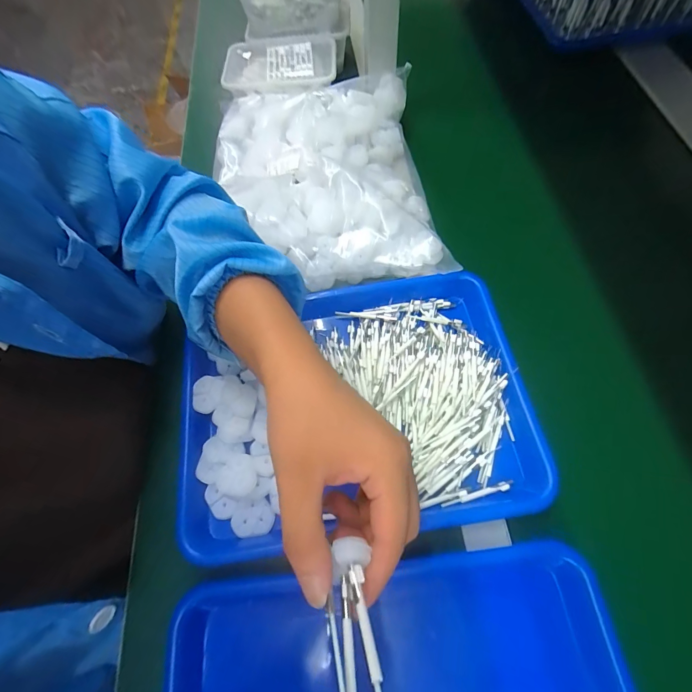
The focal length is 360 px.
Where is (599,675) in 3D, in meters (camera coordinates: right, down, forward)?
(0.187, 0.243, 0.266)

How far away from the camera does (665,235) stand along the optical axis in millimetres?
650

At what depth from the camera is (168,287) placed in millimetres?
303

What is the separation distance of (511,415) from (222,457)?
282 millimetres

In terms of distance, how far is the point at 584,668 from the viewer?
0.889 feet

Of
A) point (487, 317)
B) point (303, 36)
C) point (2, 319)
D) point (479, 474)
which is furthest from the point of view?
point (303, 36)

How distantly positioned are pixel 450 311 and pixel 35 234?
14.40 inches

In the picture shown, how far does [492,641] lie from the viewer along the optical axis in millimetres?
298

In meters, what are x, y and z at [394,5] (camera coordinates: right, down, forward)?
(0.067, -0.467, 0.494)

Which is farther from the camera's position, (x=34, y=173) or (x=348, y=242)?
(x=348, y=242)

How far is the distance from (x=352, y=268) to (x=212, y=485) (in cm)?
26.9

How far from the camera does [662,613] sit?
596 mm

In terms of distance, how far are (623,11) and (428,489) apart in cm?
89.7

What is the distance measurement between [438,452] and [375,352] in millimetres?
116

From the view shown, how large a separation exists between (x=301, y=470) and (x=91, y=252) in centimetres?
21.9

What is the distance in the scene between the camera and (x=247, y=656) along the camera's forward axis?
0.30m

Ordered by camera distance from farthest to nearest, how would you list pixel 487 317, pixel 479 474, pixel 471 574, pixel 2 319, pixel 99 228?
pixel 487 317, pixel 479 474, pixel 471 574, pixel 99 228, pixel 2 319

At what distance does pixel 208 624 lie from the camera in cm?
29.7

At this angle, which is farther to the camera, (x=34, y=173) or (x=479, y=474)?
(x=479, y=474)

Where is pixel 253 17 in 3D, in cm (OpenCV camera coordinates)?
(-13.6, -48.4, 53.0)

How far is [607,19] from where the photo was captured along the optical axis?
654 mm

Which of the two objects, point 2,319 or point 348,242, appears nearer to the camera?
point 2,319

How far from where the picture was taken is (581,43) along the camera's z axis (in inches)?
23.12
